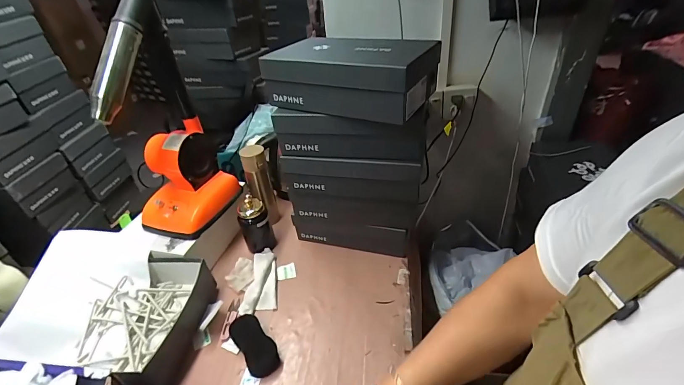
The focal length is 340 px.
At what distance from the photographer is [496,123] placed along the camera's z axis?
943 millimetres

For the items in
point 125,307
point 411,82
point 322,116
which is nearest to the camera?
point 411,82

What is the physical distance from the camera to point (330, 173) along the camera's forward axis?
71.1cm

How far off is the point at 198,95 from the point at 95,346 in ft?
2.832

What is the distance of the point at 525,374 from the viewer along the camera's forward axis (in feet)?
0.960

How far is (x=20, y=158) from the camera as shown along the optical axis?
770mm

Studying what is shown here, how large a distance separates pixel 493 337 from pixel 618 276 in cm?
18.5

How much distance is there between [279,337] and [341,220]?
29.0 cm

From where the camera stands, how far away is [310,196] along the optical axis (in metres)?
0.774

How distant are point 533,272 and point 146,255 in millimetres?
793

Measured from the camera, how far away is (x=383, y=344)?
2.177 ft

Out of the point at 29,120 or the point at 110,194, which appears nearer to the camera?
the point at 29,120

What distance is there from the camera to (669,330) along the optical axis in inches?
7.31

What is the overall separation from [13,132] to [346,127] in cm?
75.6

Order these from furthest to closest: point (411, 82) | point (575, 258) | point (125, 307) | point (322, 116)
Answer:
point (125, 307) > point (322, 116) > point (411, 82) > point (575, 258)

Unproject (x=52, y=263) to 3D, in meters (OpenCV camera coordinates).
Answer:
(-0.638, 0.156, 0.739)

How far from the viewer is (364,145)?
660 mm

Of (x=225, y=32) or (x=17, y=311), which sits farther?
(x=225, y=32)

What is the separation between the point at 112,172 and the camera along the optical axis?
102.0 cm

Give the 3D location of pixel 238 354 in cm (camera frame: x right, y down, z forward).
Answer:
(-20.7, 32.3, 67.0)

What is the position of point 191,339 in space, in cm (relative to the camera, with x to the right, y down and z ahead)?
(-31.4, 30.6, 69.8)

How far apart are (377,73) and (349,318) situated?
49.8cm

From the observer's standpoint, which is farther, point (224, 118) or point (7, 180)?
point (224, 118)
